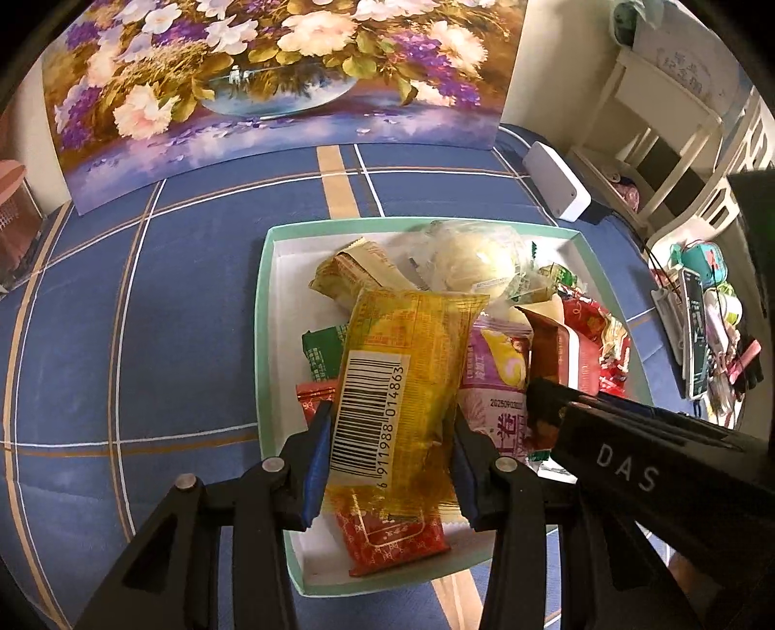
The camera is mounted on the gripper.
In this picture, how far from the camera is the yellow packet at (407, 339)?
roughly 10.9 centimeters
Guess how far the tray is from the lens.
roughly 19.7 centimeters
How far should the jaws open to grab the yellow packet at (407, 339)?
roughly 4.3 centimeters
Can you estimate how far the yellow packet at (407, 339) is from the tray at (289, 309)?
roughly 11.6 centimeters
